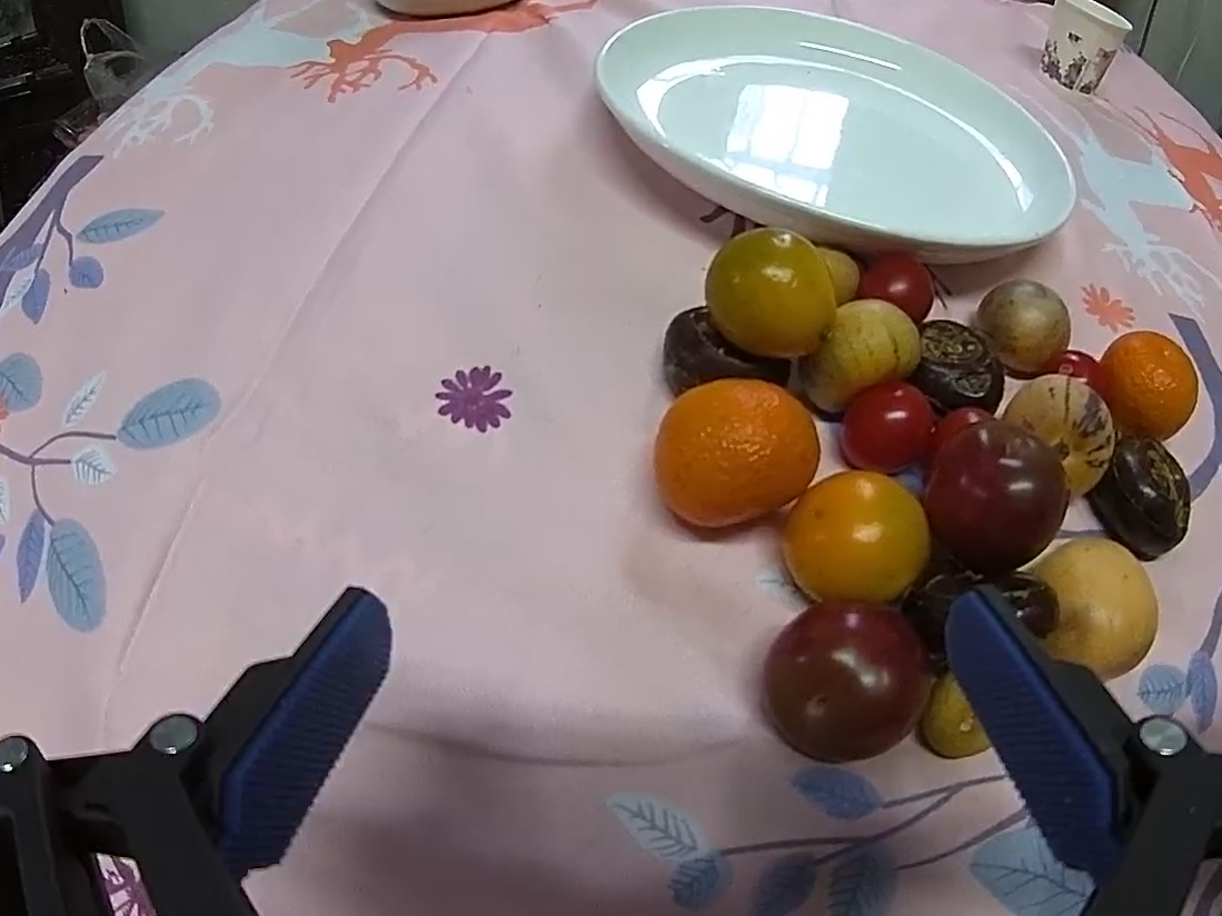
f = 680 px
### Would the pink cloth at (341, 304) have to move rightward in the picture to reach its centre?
Yes

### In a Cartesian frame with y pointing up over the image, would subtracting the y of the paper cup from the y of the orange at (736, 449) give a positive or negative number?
Negative

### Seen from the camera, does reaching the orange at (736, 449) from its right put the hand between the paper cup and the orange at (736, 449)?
Yes

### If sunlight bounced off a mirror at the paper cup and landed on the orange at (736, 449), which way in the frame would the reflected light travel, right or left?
Left

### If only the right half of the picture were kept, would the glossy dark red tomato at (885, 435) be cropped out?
No

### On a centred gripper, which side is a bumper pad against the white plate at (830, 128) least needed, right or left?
Left

